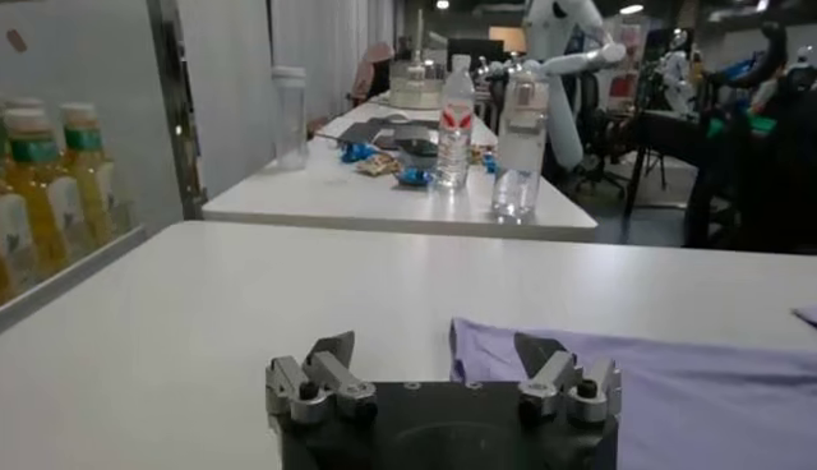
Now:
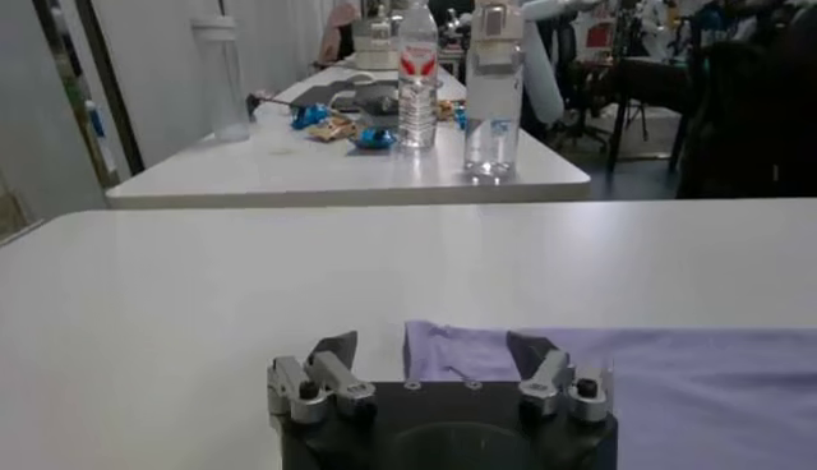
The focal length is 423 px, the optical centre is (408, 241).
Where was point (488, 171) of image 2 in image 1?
[511, 213]
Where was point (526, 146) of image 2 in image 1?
[545, 193]
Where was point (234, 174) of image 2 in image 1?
[299, 199]
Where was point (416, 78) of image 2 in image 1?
[455, 130]
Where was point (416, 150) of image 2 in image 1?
[451, 188]
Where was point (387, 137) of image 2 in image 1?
[425, 175]
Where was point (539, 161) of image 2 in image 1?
[555, 207]
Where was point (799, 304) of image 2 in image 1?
[745, 331]
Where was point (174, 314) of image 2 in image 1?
[278, 302]
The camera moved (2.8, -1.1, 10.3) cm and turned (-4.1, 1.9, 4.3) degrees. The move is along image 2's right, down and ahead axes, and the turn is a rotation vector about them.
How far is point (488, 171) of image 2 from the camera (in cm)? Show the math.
Match in image 1: (511, 213)
Lens distortion: small
With the camera's turn undone = (511, 213) rotated by (4.1, -1.9, -4.3) degrees = (493, 176)
Disparity in x = 493 - 488 = 5 px, too small to triangulate
Depth: about 52.7 cm
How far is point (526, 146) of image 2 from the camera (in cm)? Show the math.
Match in image 1: (545, 193)
Lens distortion: small
With the camera's turn undone = (545, 193) rotated by (4.1, -1.9, -4.3) degrees = (526, 153)
Disparity in y = 153 - 146 = 7 px, too small to triangulate
Depth: about 66.0 cm
